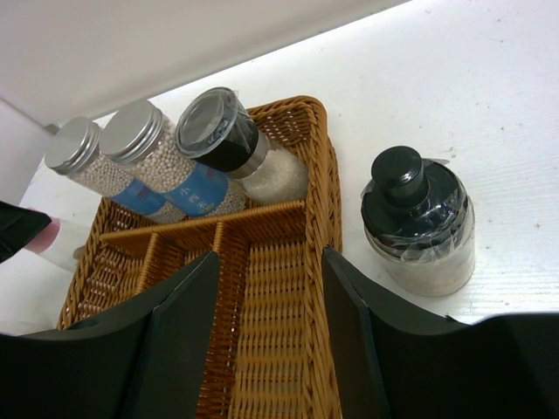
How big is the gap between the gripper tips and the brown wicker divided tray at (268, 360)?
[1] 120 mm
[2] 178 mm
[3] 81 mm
[2]
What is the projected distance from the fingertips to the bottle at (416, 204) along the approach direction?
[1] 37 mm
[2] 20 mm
[1]
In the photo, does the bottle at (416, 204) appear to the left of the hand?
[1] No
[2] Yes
[1]
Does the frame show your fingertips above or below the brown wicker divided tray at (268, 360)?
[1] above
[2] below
[1]
